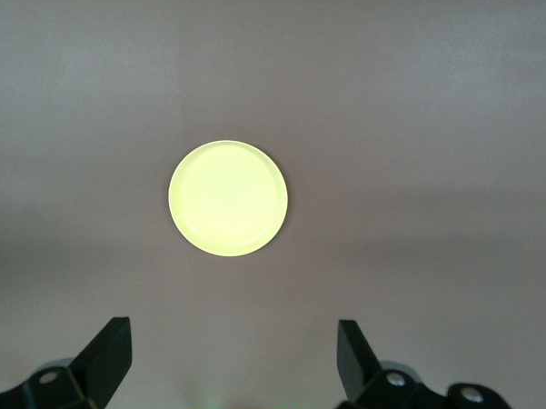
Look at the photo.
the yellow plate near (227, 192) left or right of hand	Left
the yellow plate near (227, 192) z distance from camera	560 mm
